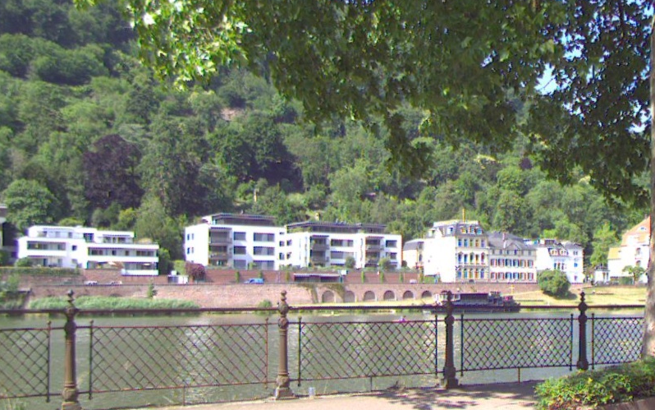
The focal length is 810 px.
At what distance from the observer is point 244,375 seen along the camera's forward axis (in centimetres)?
987

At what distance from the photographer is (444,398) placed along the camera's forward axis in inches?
379

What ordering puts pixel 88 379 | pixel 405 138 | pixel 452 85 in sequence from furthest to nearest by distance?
pixel 405 138 → pixel 88 379 → pixel 452 85

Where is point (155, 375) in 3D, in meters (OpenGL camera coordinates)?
(-1.97, -1.90, -9.41)

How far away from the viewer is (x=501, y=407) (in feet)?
28.7

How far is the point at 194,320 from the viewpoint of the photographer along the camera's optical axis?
9.63m

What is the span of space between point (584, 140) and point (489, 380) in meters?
6.85

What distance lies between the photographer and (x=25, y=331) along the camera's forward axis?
891 centimetres

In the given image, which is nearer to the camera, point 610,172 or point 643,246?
point 643,246

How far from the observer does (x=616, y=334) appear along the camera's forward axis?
497 inches

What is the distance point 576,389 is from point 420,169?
3.71 meters

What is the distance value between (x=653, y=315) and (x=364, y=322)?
3700 mm

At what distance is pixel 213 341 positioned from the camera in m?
9.73

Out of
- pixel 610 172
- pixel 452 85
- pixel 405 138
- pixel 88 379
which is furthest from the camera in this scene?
pixel 610 172

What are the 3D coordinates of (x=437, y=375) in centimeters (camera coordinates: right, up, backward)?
(153, -227, -1104)

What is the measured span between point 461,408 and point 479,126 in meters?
8.86

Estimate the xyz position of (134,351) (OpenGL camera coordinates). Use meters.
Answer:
(-2.18, -1.60, -9.29)

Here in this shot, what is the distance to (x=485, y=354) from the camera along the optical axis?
1142cm

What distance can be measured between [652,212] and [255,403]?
492 cm

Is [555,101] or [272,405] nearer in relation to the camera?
[272,405]

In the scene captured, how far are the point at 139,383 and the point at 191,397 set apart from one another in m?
0.70

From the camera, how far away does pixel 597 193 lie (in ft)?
54.7
